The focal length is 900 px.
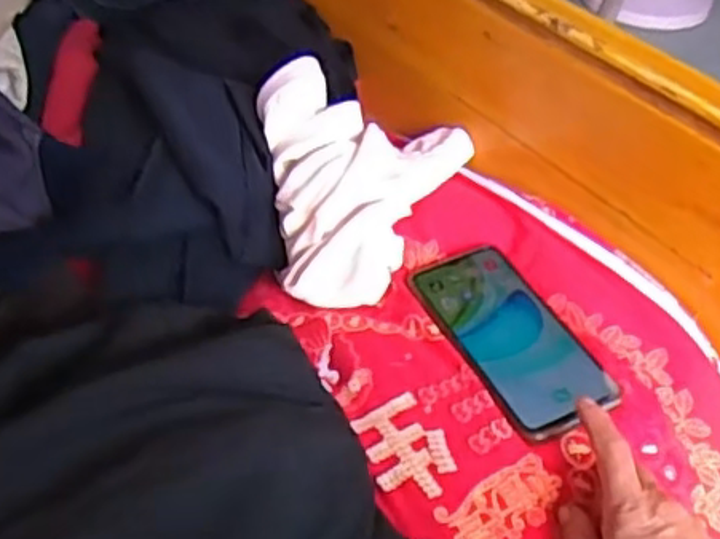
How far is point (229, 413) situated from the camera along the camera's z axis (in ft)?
1.577

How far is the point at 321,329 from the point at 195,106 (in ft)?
0.665

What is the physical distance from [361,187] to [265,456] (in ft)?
0.853

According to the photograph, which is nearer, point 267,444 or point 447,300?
point 267,444

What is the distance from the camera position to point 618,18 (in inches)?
73.34

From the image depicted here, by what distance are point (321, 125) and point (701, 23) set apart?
5.461ft

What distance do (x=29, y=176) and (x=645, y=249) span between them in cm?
44.0

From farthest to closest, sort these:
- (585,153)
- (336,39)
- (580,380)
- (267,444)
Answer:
(336,39) > (585,153) > (580,380) > (267,444)

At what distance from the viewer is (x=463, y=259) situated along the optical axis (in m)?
0.648

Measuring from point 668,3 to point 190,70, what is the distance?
1725 millimetres

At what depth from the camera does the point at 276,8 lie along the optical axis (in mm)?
782

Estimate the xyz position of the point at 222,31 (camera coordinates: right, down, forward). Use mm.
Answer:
(-112, -195, 740)

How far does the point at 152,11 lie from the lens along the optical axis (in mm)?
727

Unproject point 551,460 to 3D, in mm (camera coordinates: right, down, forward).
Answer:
(117, 116, 542)

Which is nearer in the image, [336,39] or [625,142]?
[625,142]

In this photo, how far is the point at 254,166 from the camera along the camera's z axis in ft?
2.196

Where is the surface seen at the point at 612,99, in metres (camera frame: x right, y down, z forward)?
(0.166, -0.112, 0.586)

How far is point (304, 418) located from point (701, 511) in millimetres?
253

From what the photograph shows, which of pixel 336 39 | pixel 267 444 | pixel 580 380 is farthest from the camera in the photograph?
pixel 336 39

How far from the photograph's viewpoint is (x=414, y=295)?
0.633 m

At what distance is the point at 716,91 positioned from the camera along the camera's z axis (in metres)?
0.545

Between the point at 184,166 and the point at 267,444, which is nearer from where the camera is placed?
the point at 267,444

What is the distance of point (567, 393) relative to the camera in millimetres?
563
